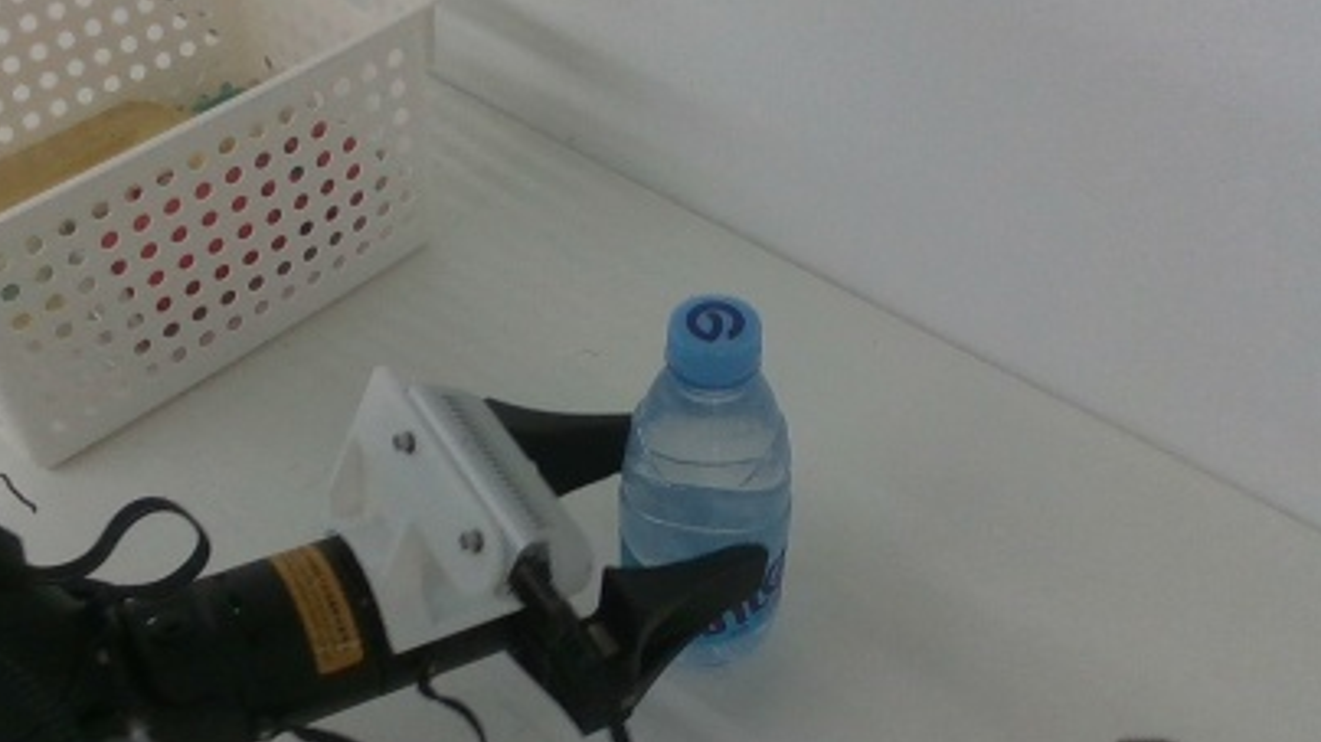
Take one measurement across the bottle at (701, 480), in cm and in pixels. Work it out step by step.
Actual size ≈ 6.0 cm
Opposite edges: (622, 480), (789, 480)
Size in pixels = 789 - 622 = 167 px
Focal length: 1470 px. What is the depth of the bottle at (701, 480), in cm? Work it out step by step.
Depth = focal length * actual size / size in pixels = 1470 * 6.0 / 167 = 52.8 cm
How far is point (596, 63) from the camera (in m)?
0.77
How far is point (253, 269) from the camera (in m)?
0.68
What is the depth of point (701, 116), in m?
0.74
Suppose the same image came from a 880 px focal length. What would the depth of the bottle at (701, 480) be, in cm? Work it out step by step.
Depth = focal length * actual size / size in pixels = 880 * 6.0 / 167 = 31.6 cm
